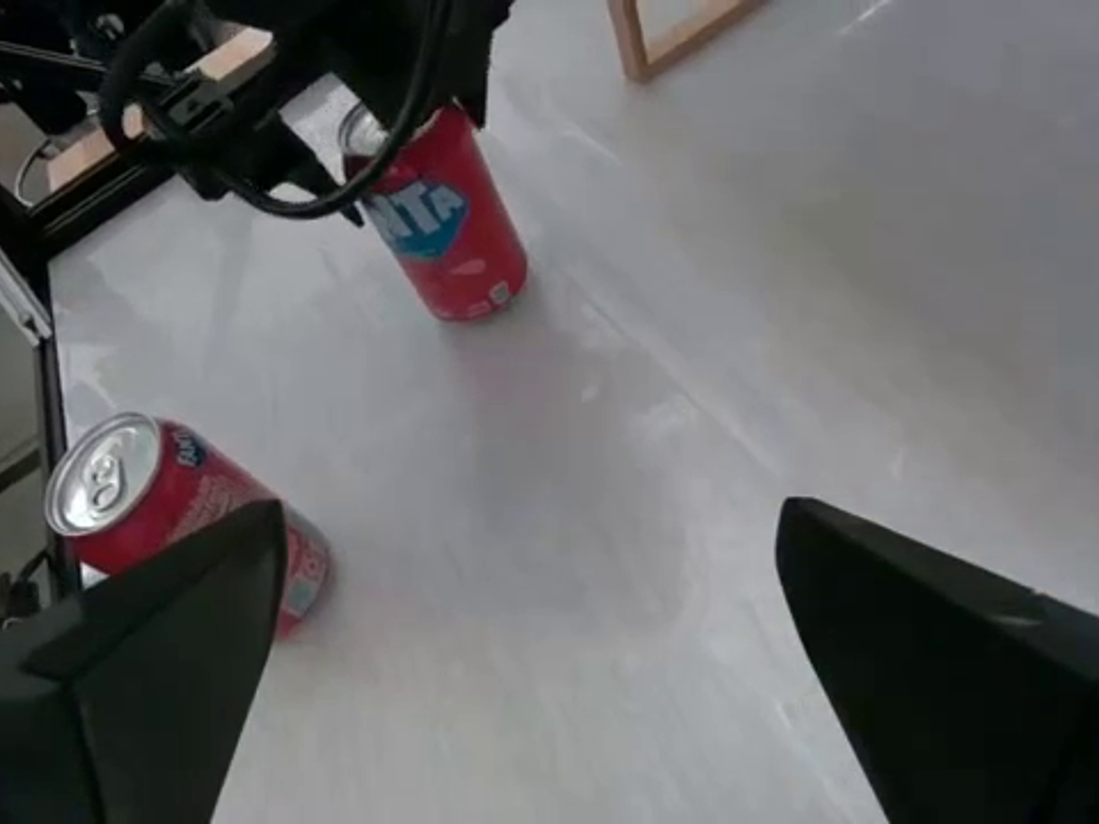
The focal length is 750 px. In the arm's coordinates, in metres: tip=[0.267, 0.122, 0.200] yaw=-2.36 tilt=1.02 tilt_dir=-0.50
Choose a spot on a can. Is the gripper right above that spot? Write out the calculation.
Can: at (143, 481)
Going straight down, the gripper lands at: (741, 759)
Offset right in the image ≈ -0.181 m
Offset up in the image ≈ 0.086 m
Image right, in the arm's axes = (cos(yaw), sin(yaw)) = (cos(-2.36), sin(-2.36)) = (-0.710, -0.704)
Image up, in the arm's axes = (-sin(yaw), cos(yaw)) = (0.704, -0.710)
Move = offset right · image right + offset up · image up = -0.181 · (-0.710, -0.704) + 0.086 · (0.704, -0.710) = (0.189, 0.066) m
Target = tip + move = (0.267, 0.122) + (0.189, 0.066) = (0.456, 0.188) m
Length of the move = √(0.189² + 0.066²) = 0.200 m
Lined up (within 0.02 m)? 0.200 ≥ 0.02, so no
